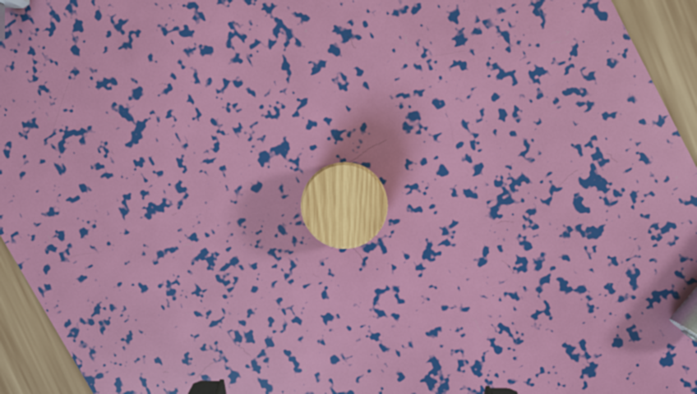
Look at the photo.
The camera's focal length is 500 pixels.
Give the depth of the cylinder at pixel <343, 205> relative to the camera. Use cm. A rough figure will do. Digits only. 22
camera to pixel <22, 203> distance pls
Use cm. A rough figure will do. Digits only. 25
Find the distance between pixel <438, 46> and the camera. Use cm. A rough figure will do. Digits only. 23
